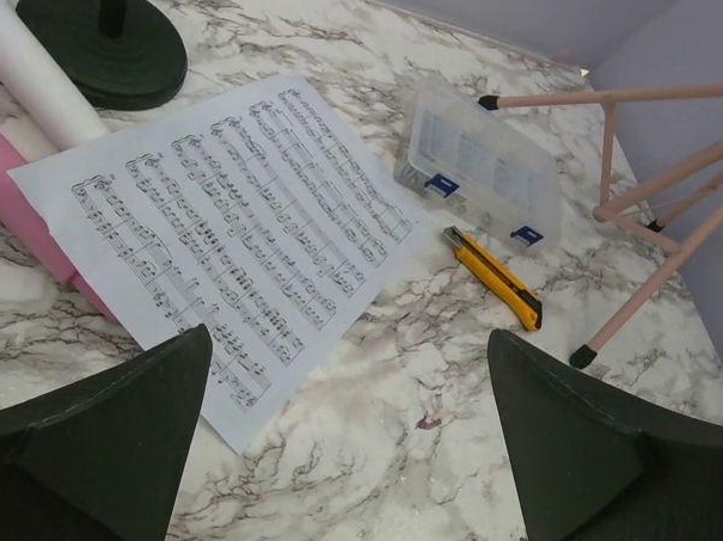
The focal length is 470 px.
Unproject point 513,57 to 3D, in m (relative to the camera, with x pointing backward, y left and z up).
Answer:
(-0.731, -0.238, 0.333)

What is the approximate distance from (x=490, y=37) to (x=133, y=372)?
2.511 feet

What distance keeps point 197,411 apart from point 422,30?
2.033 feet

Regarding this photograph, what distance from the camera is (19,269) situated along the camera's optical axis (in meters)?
0.282

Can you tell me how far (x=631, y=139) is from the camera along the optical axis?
0.827m

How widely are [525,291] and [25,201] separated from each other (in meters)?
0.429

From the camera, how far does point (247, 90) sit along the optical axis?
0.406 m

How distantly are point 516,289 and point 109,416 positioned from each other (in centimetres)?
45.2

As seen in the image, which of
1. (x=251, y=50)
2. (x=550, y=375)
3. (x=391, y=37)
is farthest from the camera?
(x=391, y=37)

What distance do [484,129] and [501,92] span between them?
0.186 m

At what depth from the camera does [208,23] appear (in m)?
0.437

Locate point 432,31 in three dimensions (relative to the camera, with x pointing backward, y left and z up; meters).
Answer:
(-0.635, -0.096, 0.323)

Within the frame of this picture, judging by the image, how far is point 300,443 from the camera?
0.326 meters

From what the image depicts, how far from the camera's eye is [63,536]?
3.09 inches

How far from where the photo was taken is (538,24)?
73.2cm

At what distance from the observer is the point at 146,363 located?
11.2 cm

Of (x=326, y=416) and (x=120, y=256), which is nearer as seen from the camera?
(x=120, y=256)

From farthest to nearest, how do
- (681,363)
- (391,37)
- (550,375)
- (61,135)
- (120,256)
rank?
(681,363) > (391,37) > (61,135) > (120,256) > (550,375)

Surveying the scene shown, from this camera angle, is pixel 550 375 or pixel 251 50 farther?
pixel 251 50

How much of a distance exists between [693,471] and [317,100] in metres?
0.462

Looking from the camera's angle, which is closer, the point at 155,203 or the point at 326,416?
the point at 155,203

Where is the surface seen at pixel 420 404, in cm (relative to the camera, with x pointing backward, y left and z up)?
(-39.0, -4.9, -11.2)

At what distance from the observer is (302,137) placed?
0.433 meters
